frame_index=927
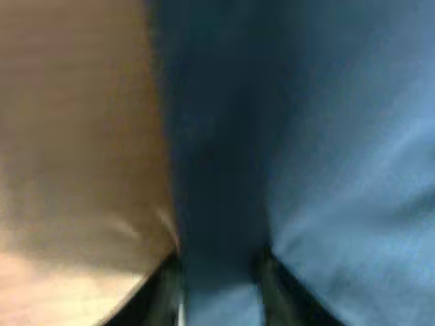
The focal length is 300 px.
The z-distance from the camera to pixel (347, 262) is 10.2cm.
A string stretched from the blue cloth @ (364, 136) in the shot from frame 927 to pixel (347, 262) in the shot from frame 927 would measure 4.6cm.
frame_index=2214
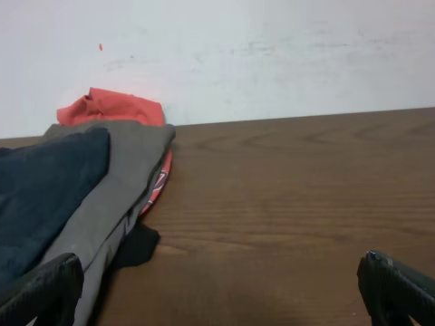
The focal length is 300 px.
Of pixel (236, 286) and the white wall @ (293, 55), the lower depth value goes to pixel (236, 286).
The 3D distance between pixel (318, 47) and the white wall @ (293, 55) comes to 4.9cm.
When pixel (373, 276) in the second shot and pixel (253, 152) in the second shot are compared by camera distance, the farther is pixel (253, 152) in the second shot.
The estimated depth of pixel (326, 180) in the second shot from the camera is 41.9cm.
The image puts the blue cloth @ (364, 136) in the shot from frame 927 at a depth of 8.6cm.
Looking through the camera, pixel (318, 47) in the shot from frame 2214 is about 55.4cm away.
